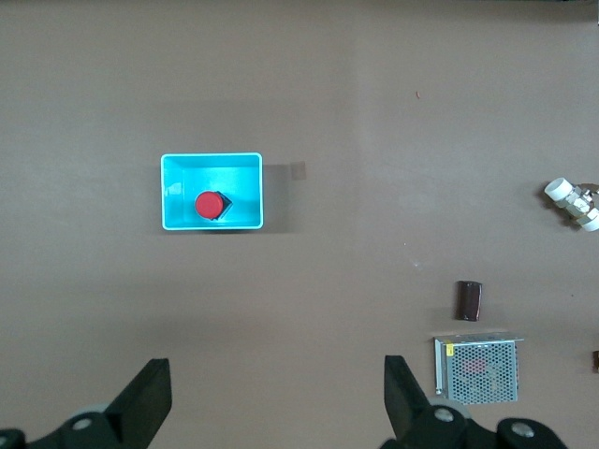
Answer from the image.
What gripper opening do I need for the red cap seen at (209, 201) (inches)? 1.5 in
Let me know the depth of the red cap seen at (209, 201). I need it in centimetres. 50.5 cm
